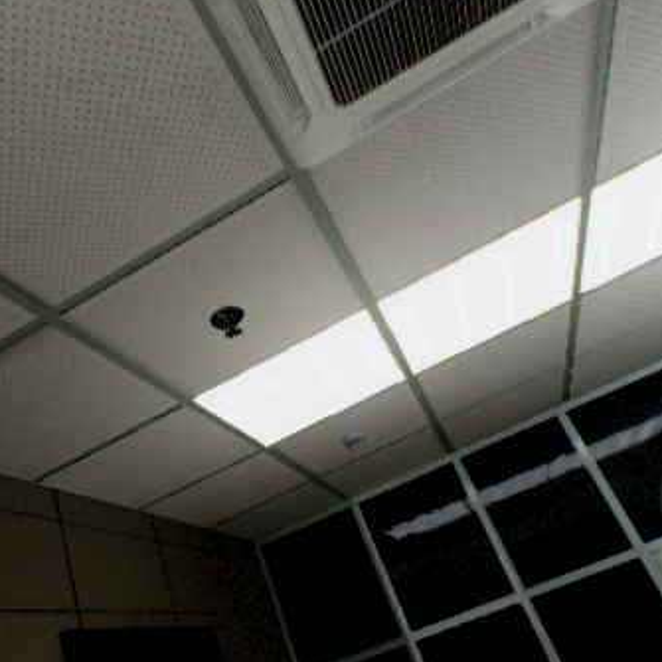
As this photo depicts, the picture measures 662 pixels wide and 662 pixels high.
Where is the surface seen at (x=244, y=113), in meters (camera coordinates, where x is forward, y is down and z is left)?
(1.85, -0.59, 0.26)

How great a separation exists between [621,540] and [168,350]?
13.2 feet

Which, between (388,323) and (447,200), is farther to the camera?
(388,323)

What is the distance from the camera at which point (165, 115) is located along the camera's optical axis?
1750 millimetres

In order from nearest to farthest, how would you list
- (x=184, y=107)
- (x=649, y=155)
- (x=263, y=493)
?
1. (x=184, y=107)
2. (x=649, y=155)
3. (x=263, y=493)

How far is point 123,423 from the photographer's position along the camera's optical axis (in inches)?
118

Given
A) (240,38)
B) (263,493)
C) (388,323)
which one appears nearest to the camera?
(240,38)

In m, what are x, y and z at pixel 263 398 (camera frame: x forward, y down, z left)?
(3.34, 0.37, 0.37)

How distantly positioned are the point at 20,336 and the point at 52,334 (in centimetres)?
11

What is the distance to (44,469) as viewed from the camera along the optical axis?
3.07m

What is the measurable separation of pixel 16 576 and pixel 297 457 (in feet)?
6.57

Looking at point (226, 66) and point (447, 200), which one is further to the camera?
point (447, 200)

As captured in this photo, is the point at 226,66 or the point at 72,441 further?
the point at 72,441

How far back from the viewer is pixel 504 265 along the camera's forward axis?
314cm

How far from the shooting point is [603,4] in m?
2.10

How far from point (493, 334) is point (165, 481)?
7.02 ft

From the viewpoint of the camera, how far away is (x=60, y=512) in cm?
325

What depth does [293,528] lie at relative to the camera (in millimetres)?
5693

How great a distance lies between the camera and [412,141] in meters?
2.21

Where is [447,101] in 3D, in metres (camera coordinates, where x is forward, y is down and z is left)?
(2.14, -0.69, -0.35)

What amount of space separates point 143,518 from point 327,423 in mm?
1422

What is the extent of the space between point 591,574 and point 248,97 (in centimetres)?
456

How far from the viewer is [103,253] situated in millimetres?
2053
